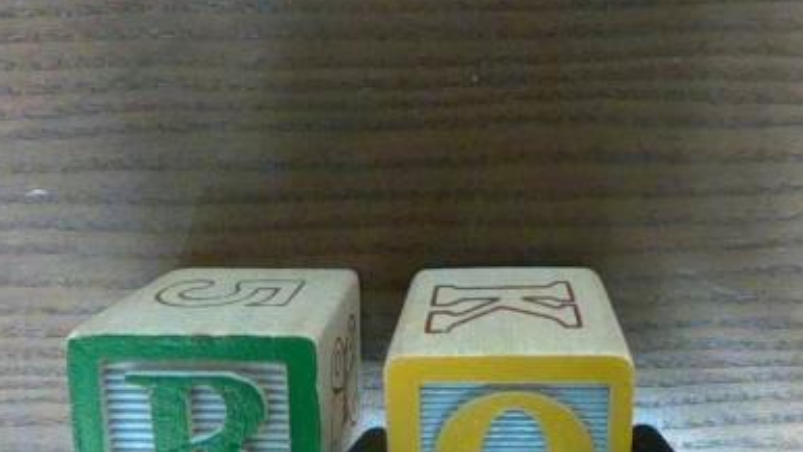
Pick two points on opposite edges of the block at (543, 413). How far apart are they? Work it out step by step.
Real size ≈ 2.8 cm
Endpoints: (387, 413), (631, 413)
Size in pixels = 631 − 387 = 244 px
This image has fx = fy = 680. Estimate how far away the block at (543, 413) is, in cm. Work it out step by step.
Distance = focal length × real size / size in pixels = 680 × 2.8 / 244 = 7.8 cm
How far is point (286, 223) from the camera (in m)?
0.107
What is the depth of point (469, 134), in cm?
10.5
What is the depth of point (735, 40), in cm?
10.3
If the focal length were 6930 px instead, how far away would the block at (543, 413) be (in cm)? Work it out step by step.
Distance = focal length × real size / size in pixels = 6930 × 2.8 / 244 = 79.5 cm
